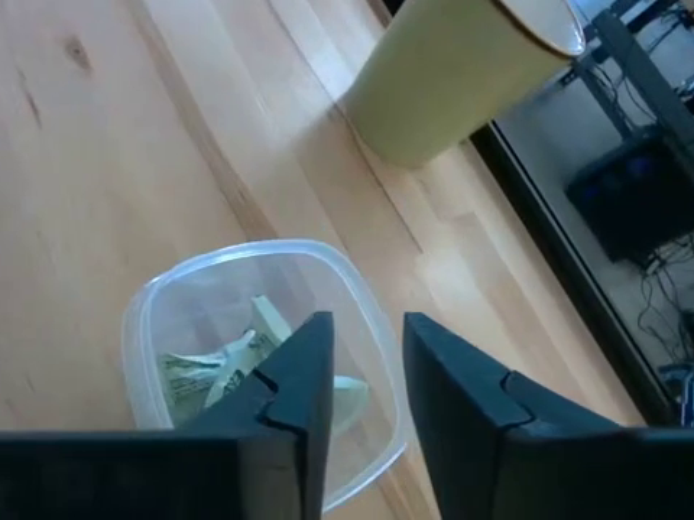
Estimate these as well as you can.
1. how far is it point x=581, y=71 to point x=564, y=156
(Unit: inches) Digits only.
22.4
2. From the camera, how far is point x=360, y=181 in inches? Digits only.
11.5
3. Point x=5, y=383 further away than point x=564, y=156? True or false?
false
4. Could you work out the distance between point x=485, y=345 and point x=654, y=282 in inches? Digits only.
113.6
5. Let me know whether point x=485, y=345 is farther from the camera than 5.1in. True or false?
true
